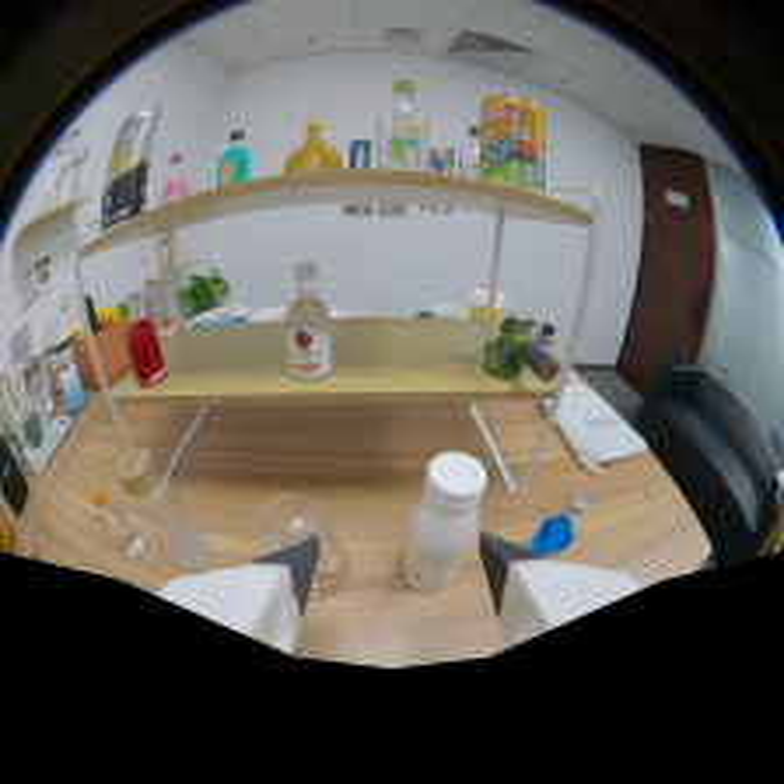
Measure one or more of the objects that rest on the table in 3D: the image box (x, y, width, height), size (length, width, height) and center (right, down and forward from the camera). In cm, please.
- white bottle: [402, 452, 84, 140]; [4.5, 4.3, 15.1]; [3.7, 12.0, 21.9] cm

